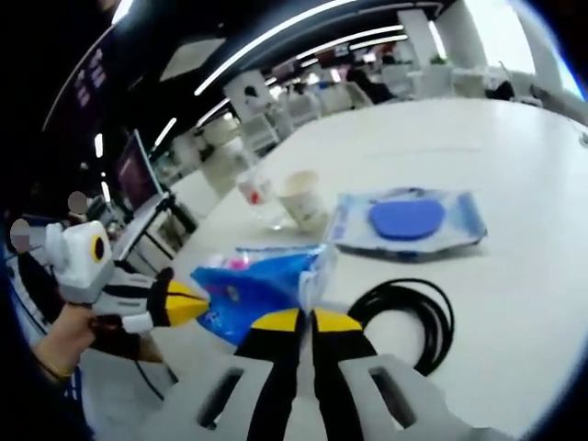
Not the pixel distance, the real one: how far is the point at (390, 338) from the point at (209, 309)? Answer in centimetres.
Around 18.1 cm.
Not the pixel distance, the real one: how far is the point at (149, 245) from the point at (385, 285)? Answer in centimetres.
Around 175.4 cm.
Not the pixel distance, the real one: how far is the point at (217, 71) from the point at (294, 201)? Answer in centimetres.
Around 504.7 cm.
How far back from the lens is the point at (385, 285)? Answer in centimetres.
Around 18.7 cm.
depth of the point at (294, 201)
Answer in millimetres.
Around 266 mm.
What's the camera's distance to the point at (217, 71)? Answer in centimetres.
Around 320.0 cm.
